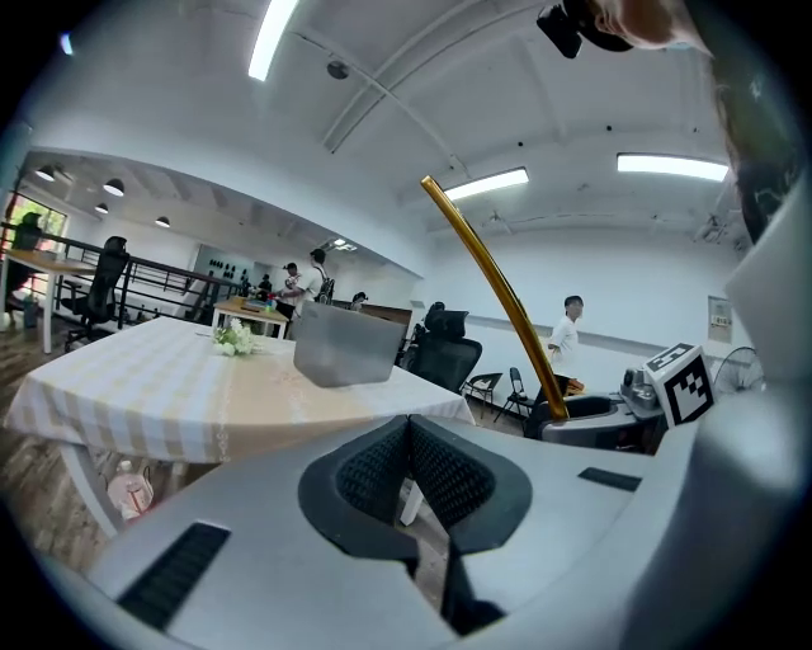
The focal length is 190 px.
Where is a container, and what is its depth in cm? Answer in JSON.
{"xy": [345, 347], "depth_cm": 61.4}
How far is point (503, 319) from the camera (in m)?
3.299
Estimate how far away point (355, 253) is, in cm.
617.2
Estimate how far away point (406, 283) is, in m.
5.110
